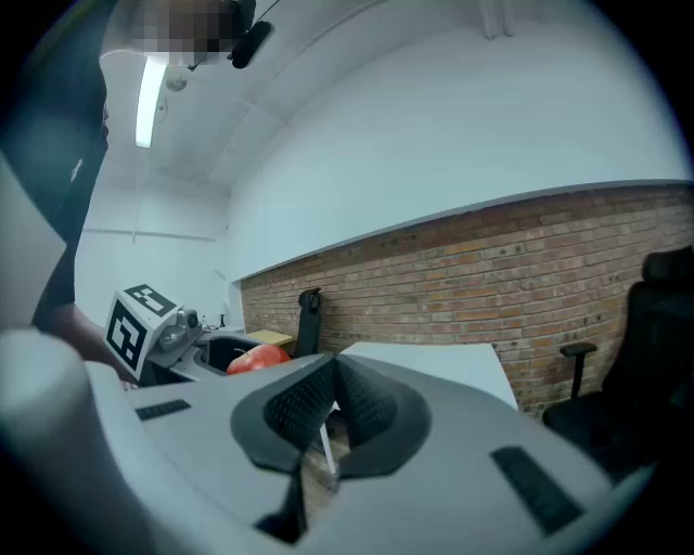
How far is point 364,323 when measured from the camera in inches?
39.46

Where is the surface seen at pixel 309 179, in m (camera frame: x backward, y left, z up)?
(-1.095, 0.280, 0.713)

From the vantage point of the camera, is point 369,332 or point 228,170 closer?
point 369,332

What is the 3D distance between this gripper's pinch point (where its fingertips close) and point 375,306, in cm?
88.5

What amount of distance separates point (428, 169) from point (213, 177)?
107.50 inches

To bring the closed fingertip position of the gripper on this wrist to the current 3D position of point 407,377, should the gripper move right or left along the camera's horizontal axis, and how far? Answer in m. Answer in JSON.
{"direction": "right", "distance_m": 0.037}

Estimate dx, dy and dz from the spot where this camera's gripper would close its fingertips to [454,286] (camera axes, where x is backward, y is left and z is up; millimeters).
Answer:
(-623, -540, -2)

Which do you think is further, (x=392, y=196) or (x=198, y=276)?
(x=198, y=276)

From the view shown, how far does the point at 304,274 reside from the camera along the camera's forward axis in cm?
131.0

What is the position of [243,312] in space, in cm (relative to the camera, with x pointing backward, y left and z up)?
(-202.5, 144.2, -51.5)

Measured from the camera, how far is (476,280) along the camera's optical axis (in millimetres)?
671

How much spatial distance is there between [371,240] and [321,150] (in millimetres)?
789

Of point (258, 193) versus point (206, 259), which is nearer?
point (258, 193)

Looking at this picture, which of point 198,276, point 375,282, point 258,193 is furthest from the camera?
point 198,276

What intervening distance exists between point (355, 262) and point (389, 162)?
2.053 ft

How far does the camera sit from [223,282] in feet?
6.402

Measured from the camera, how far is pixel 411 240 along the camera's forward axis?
850mm

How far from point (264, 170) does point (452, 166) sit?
1.780m

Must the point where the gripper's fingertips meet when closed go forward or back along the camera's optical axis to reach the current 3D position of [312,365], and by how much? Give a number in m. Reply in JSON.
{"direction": "back", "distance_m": 0.019}

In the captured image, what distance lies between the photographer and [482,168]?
0.529 metres

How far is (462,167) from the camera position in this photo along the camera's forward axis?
1.891 feet

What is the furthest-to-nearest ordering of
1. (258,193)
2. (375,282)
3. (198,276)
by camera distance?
(198,276), (258,193), (375,282)

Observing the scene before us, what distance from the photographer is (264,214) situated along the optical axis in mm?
1444

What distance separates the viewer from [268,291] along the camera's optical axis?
1.626m

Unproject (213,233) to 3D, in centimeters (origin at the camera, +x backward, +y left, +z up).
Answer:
(-191.1, 191.0, 59.9)

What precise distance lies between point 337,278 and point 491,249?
2.987ft

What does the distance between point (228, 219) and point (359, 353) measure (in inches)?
100.81
